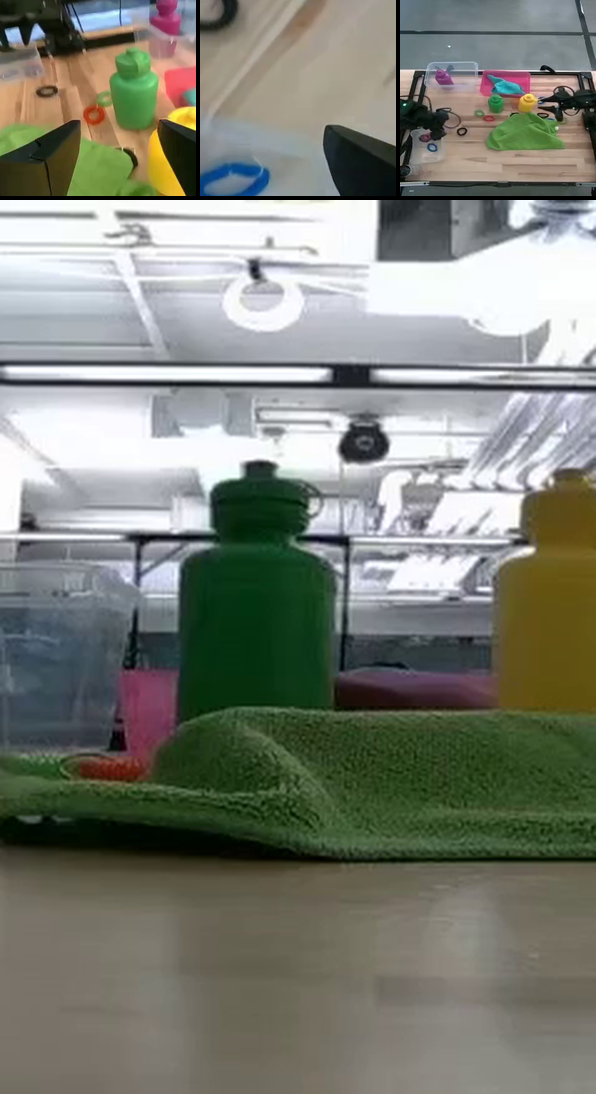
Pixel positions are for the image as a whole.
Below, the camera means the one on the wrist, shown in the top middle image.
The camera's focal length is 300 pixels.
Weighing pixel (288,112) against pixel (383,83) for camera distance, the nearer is pixel (288,112).
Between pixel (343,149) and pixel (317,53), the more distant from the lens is pixel (317,53).
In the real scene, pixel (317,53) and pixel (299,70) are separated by 0.025m, point to point.
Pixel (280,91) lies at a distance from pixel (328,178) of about 0.117m.
